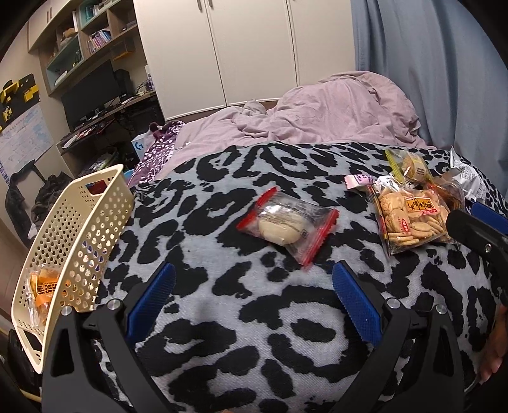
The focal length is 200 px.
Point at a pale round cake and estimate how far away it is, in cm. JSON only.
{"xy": [287, 224], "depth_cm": 15.2}
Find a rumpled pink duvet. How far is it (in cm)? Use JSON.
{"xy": [317, 117], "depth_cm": 67.7}
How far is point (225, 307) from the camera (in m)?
0.132
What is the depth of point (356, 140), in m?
0.479
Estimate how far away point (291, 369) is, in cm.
9.3
